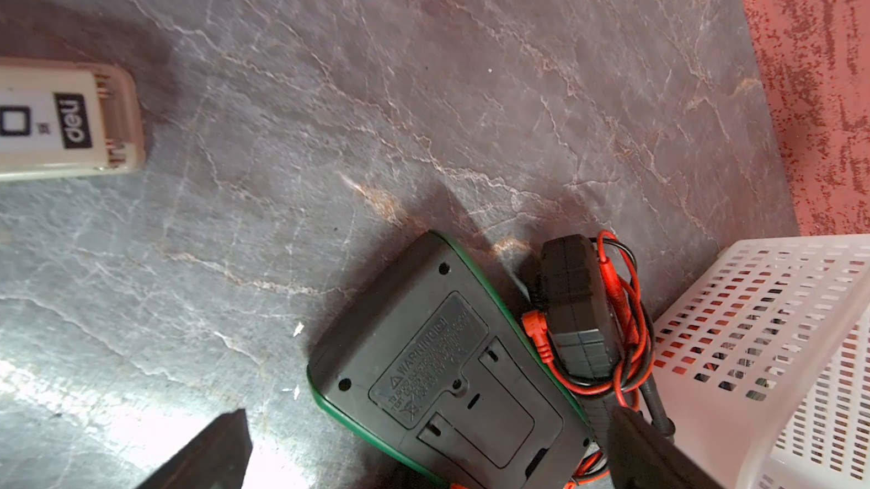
Measured along the approach axis, the fingertips are short of the basket located at [788, 336] by 10.7 centimeters.
Aligning the TCP with the basket located at [788, 336] requires a shift to the right.
